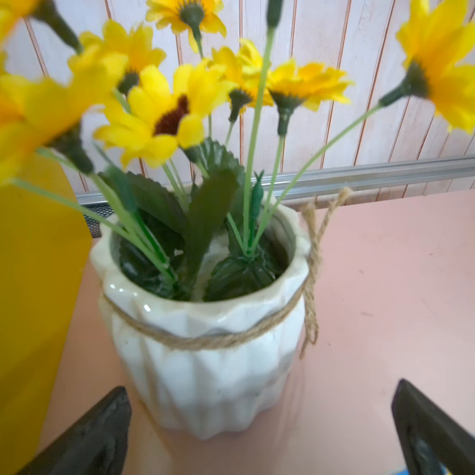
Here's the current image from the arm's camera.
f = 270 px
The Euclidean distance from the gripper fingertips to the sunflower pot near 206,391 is 20mm.
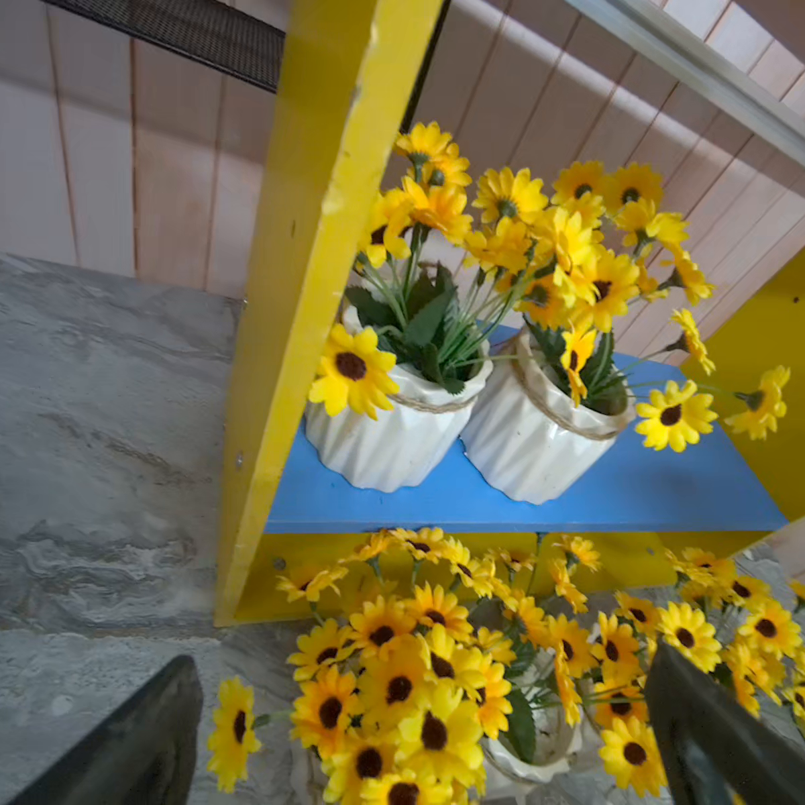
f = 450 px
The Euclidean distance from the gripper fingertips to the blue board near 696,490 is 389mm.
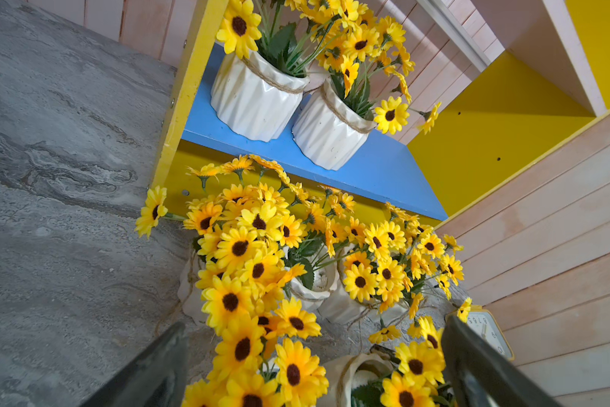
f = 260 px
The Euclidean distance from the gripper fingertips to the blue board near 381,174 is 363mm.
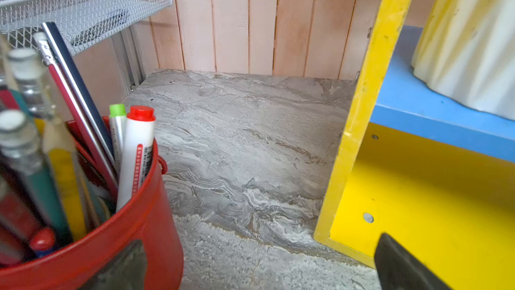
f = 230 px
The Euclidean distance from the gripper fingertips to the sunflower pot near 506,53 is 145mm.
